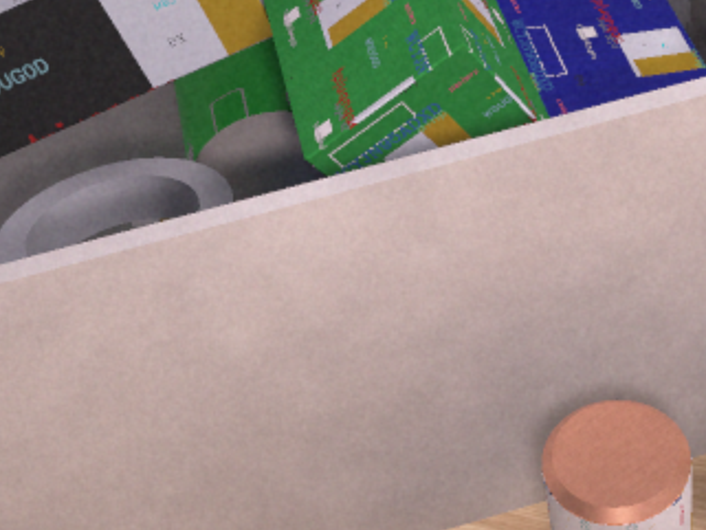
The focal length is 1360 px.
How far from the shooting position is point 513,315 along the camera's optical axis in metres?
0.526

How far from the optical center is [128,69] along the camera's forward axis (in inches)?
23.19

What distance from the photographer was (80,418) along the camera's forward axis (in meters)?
0.520

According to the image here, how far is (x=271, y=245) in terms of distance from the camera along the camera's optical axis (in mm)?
476

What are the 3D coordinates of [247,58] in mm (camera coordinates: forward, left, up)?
(739, 56, 111)

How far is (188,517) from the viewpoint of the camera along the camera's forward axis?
0.577 metres

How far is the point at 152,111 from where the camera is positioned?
34.07 inches

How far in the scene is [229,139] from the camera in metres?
0.700

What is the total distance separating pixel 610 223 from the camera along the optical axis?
50.0 centimetres

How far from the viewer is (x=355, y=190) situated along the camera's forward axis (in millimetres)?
465
